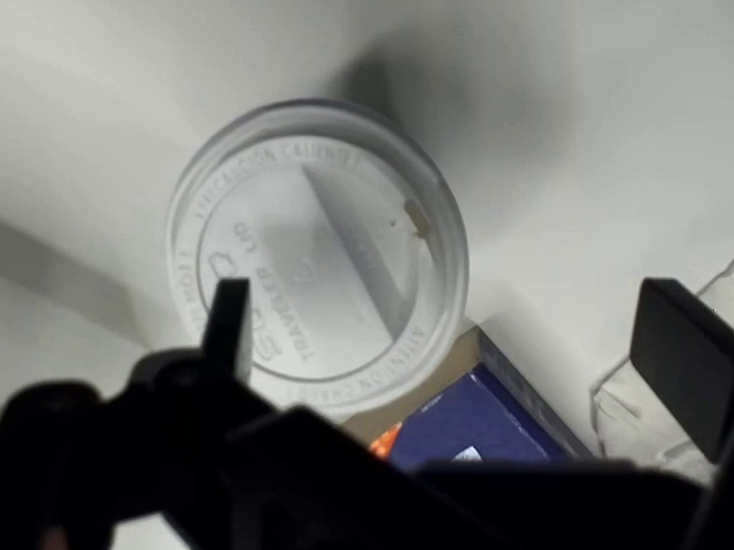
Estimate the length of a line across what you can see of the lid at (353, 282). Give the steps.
Actual size ≈ 8.9 cm
Edges: (202, 150), (441, 359)
Apparent size = √((441 - 202)² + (359 - 150)²) = 317 px
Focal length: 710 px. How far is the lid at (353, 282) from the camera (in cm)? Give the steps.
Distance = focal length × actual size / apparent size = 710 × 8.9 / 317 = 19.9 cm
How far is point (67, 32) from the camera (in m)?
0.33
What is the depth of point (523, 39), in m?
0.29
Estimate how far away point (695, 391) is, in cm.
13.6
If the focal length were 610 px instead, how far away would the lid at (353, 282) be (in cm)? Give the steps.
Distance = focal length × actual size / apparent size = 610 × 8.9 / 317 = 17.1 cm
